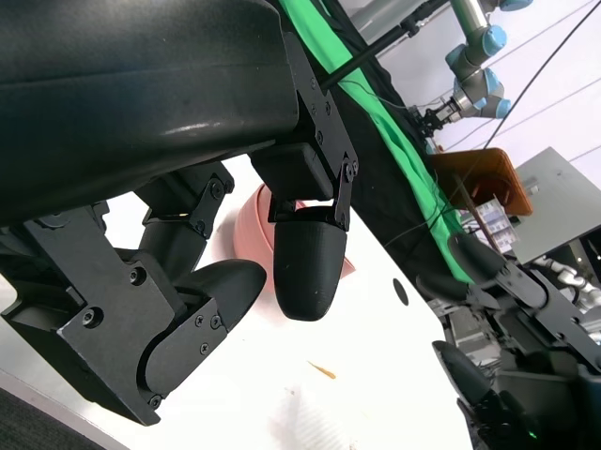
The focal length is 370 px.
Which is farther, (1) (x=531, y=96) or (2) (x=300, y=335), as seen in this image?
(1) (x=531, y=96)

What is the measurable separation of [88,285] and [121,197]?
22.8cm

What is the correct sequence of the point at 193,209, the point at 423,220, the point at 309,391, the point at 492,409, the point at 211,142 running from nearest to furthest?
the point at 211,142 → the point at 193,209 → the point at 492,409 → the point at 309,391 → the point at 423,220

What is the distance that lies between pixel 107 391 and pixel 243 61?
76 mm

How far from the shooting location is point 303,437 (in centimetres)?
30.8

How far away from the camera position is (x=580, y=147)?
2122mm

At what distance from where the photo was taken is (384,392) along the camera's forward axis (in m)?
0.463

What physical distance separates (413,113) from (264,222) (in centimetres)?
128.9

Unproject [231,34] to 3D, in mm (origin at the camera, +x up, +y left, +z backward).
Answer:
(38, 15, -73)

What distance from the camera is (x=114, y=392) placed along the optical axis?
0.079m

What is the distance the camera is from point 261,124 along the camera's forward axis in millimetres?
81

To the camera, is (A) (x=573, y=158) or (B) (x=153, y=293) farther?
(A) (x=573, y=158)

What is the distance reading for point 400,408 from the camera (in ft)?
1.565

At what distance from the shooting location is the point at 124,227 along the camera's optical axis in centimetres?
26.5

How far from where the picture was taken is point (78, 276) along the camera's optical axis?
0.071 meters

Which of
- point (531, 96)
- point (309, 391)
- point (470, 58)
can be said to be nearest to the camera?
point (309, 391)

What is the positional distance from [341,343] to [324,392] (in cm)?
8.0

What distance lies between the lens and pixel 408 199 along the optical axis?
97.3cm

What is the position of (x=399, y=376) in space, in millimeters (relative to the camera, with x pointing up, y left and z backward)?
(-214, -133, -522)

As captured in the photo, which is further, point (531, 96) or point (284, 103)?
point (531, 96)

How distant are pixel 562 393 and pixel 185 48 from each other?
0.234 metres

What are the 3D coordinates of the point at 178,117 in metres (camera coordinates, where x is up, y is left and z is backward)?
(0.018, 0.022, -0.064)

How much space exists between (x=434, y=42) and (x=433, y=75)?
16.4 centimetres
